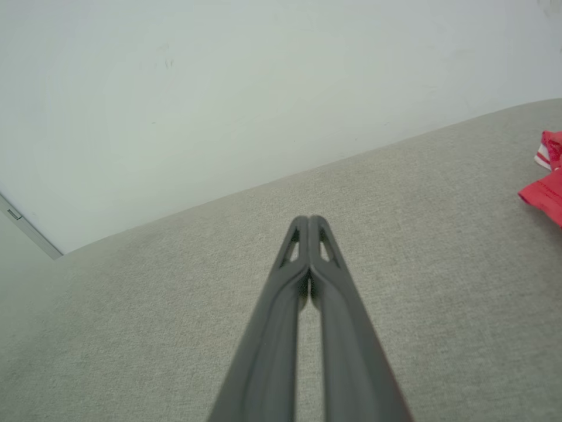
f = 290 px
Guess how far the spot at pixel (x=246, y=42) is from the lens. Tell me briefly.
About 553 millimetres.
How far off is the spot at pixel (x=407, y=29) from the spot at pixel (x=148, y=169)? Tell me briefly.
Looks like 652 millimetres.
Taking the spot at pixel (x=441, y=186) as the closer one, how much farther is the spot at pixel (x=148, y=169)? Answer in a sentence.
The spot at pixel (x=148, y=169) is 445 millimetres farther back.
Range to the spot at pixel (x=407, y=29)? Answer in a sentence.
That's 499 millimetres.
